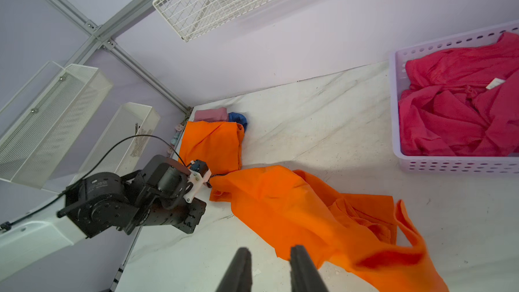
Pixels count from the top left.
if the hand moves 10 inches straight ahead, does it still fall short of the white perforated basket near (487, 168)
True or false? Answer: False
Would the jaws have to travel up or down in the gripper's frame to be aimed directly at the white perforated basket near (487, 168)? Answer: Move the gripper down.
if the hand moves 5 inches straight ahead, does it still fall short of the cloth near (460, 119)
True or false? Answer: True
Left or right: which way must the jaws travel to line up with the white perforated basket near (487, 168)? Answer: The answer is right.
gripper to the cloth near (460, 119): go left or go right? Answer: Right, as far as I can tell.
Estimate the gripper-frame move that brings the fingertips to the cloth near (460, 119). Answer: It's 13.8 inches to the right, 1.2 inches down and 11.1 inches forward in the gripper's frame.
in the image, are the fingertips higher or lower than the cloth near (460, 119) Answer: In the image, the fingertips appear lower than the cloth near (460, 119).
